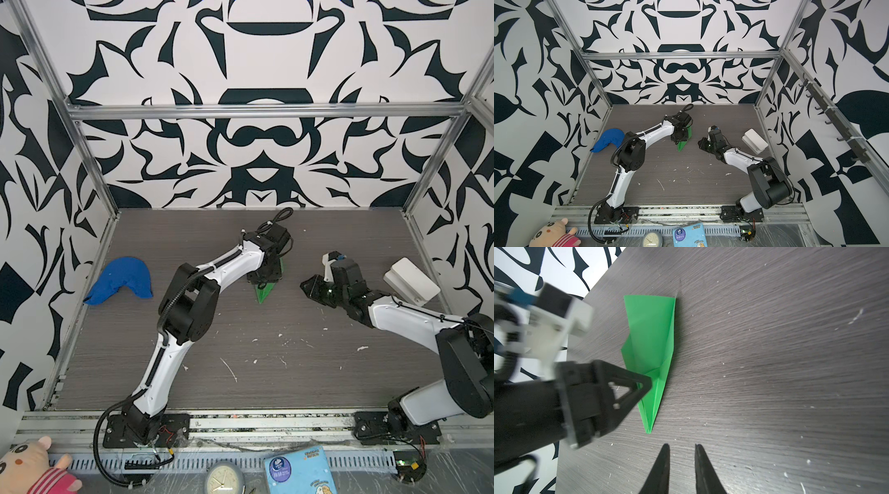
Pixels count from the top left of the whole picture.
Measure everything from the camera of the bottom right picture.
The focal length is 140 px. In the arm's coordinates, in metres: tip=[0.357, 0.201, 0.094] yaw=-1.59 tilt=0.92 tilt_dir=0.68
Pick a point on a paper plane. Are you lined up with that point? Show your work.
Paper plane: at (652, 343)
Spot straight below the gripper: (726, 430)
Error right in the image ≈ -0.098 m
Error up in the image ≈ 0.111 m
Image right, in the arm's axes = (cos(yaw), sin(yaw)) = (cos(-1.59), sin(-1.59)) = (-0.019, -1.000)
Image up, in the arm's axes = (-sin(yaw), cos(yaw)) = (1.000, -0.019)
Move = error right × image right + error up × image up = -0.098 × (-0.019, -1.000) + 0.111 × (1.000, -0.019) = (0.113, 0.096) m
New position = tip + move = (0.357, 0.201) + (0.113, 0.096) = (0.470, 0.297) m
Distance to move = √(0.113² + 0.096²) = 0.148 m
Lined up (within 0.02 m)? 0.148 ≥ 0.02, so no
